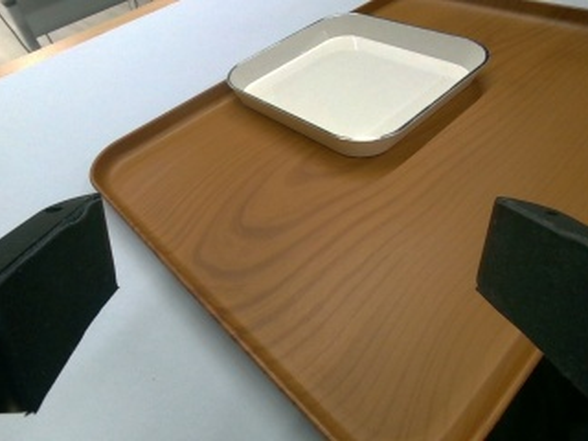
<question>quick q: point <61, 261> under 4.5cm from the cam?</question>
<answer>no</answer>
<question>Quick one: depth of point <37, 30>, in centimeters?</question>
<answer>117.8cm</answer>
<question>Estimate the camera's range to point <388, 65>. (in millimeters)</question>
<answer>321mm</answer>
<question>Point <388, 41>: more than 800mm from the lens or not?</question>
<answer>no</answer>
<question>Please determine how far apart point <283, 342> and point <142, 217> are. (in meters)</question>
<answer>0.117m</answer>
